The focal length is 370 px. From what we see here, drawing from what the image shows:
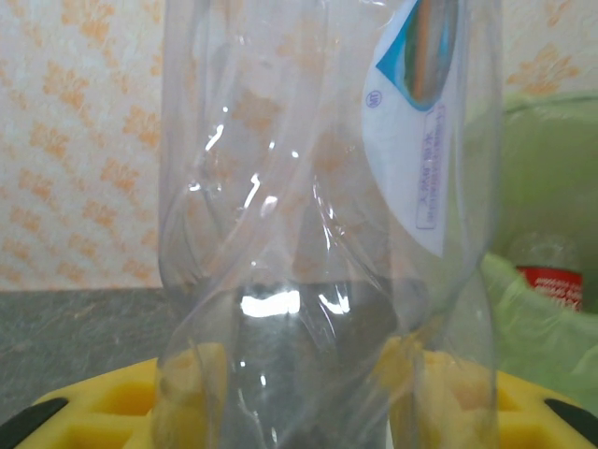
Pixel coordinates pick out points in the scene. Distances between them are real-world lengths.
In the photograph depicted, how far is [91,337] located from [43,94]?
368 mm

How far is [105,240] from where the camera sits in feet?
1.922

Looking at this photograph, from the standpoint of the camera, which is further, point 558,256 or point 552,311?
point 558,256

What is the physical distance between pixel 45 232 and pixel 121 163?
9.33 inches

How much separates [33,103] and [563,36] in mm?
567

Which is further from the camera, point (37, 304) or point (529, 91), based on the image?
point (37, 304)

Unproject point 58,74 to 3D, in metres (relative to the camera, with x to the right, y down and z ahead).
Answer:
(-0.275, -0.165, 0.407)

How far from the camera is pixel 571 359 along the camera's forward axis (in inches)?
6.35

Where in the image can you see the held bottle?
(322, 234)

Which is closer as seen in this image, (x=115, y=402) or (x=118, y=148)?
(x=115, y=402)

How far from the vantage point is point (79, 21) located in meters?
0.366

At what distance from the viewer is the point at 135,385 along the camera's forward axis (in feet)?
0.229

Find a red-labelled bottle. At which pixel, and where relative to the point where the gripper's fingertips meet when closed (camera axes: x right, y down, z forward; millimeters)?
(551, 282), offset (241, 24, 258)

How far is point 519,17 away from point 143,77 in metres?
0.371

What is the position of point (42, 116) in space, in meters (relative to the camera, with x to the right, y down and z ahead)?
(-0.322, -0.130, 0.447)

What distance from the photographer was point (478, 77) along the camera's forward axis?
1.087ft

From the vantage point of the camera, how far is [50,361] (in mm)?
558

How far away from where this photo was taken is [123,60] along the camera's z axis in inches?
15.23

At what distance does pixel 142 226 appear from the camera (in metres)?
0.552
